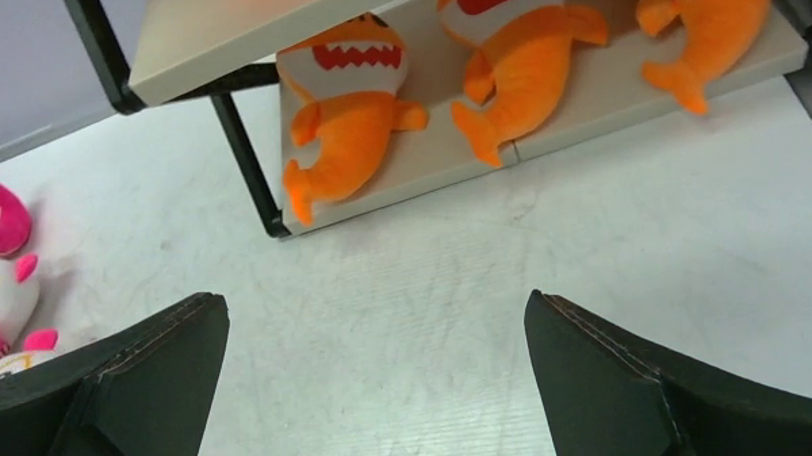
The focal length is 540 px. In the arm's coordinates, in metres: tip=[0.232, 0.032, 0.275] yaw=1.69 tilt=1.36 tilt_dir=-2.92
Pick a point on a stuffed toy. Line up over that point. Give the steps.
Stuffed toy: at (504, 8)
Where the gripper would land: (533, 420)
Gap right in the picture: about 0.031 m, after correcting for the viewing angle (in raw pixels, the point is left of the landing spot)
Gap up in the picture: about 0.310 m
Picture right, in the arm's axes = (cos(yaw), sin(yaw)) = (cos(1.69), sin(1.69)) = (-0.119, 0.993)
Picture up, in the arm's axes = (-sin(yaw), cos(yaw)) = (-0.993, -0.119)
Move = gap right * picture right + gap up * picture up = 0.031 * (-0.119, 0.993) + 0.310 * (-0.993, -0.119) = (-0.312, -0.006) m
Target = tip + move = (0.232, 0.032) + (-0.312, -0.006) = (-0.080, 0.026) m
Distance to move = sqrt((-0.312)^2 + (-0.006)^2) = 0.312 m
Lined up before the move (within 0.02 m)? 0.312 >= 0.02, so no
